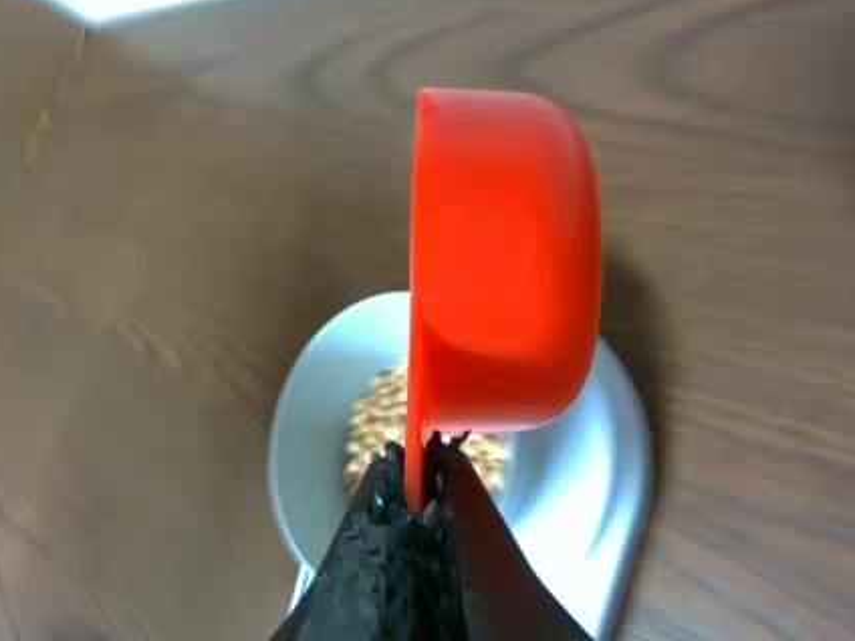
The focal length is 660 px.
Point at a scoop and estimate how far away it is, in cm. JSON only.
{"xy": [503, 174], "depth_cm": 9.4}
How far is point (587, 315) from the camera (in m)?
0.093
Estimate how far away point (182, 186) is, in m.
0.590
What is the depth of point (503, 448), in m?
0.262
